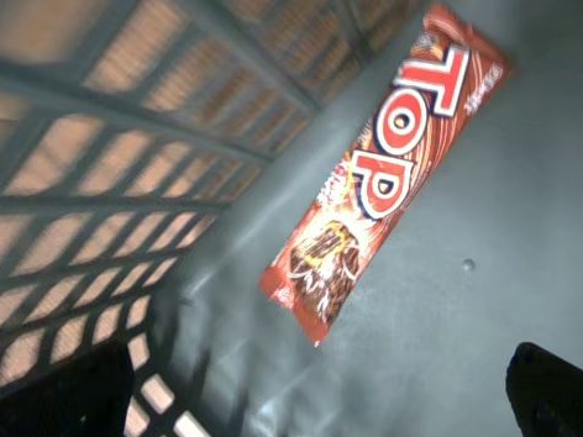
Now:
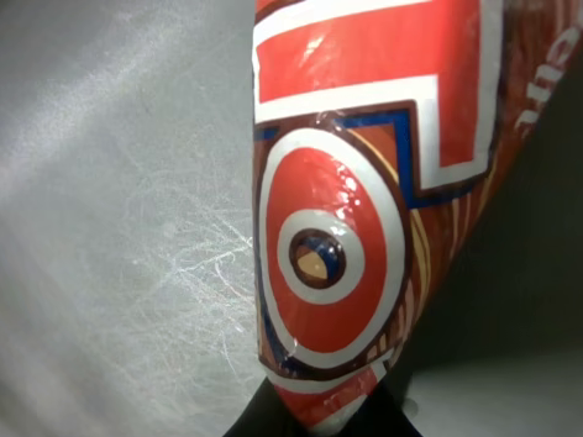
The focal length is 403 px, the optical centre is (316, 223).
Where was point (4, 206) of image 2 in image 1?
[281, 208]
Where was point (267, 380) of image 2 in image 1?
on the gripper
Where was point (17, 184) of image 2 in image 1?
[288, 197]
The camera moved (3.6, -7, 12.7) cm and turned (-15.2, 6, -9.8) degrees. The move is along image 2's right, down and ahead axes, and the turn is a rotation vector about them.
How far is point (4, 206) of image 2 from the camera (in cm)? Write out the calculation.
Same point in image 1: (281, 208)
Lens distortion: small
Corrected for the turn = (281, 208) rotated by (15.2, -6, 9.8) degrees = (248, 87)
Disparity in x = 248 − 4 = 244 px
Pixels from centre = 248 − 316 = -68 px
Depth = (focal length × move right − pixels from centre × move ahead) / disparity = (403 × 3.6 − (-68) × 12.7) / 244 = (1450.8 − (-863.6)) / 244 = 2314.4 / 244 = 9.5 cm
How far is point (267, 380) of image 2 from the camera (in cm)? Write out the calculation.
Same point in image 1: it moves with the camera, so can't triangulate
Depth ≈ 7.1 cm
